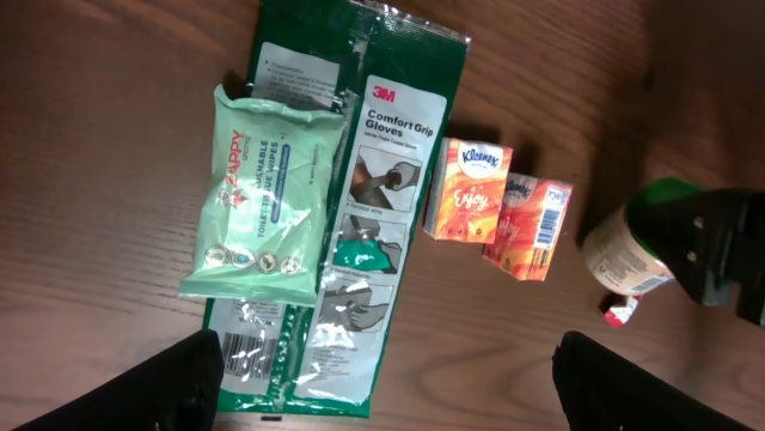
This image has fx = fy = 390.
Q1. Does the barcode at <248, 351> appear on the left or right relative to the tool tip?
Options: left | right
A1. left

Q2. Moving forward 20 cm along where it's aimed, does the hand stay short of the barcode at <248, 351>?
Options: No | Yes
A2. No

